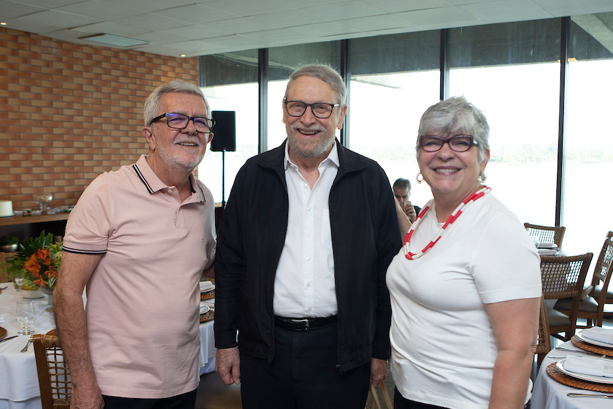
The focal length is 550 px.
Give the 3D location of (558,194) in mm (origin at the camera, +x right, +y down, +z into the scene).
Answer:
(3083, -125, 6714)

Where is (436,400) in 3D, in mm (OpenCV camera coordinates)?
(358, 540, 1499)

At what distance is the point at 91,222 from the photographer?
1.81 metres

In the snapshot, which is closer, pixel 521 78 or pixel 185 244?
pixel 185 244

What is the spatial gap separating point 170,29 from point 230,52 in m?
1.93

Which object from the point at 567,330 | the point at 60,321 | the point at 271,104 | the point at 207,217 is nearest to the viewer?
the point at 60,321

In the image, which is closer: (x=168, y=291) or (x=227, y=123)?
(x=168, y=291)

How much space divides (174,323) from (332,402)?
610 mm

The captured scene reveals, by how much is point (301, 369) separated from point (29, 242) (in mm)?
1880

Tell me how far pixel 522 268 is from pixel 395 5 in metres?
4.81

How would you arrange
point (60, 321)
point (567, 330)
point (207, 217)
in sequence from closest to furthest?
1. point (60, 321)
2. point (207, 217)
3. point (567, 330)

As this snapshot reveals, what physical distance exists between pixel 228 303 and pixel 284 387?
36 centimetres

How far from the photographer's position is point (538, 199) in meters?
6.93

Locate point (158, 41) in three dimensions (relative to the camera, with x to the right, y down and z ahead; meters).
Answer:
(-2.02, -2.23, 7.50)

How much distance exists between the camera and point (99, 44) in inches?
302

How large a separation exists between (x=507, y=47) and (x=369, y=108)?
2.02 m

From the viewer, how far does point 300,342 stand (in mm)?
1830

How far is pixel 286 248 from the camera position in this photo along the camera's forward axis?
190 cm

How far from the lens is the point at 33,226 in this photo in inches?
276

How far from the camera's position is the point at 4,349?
2433 mm

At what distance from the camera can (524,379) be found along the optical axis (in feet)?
4.58

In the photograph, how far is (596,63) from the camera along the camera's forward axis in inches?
250

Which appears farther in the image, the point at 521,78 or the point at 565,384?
the point at 521,78
